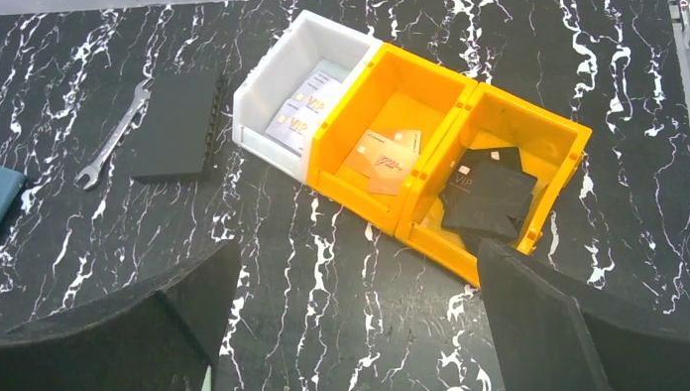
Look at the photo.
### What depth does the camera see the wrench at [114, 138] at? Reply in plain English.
It's about 627 mm away.

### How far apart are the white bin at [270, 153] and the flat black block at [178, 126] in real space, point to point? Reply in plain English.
About 153 mm, straight-line.

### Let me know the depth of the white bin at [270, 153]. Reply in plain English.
Around 517 mm.

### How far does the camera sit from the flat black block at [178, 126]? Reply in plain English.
581 mm, roughly.

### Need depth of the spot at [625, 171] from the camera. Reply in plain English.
450 mm or so.

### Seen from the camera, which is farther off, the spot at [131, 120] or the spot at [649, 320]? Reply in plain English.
That would be the spot at [131, 120].

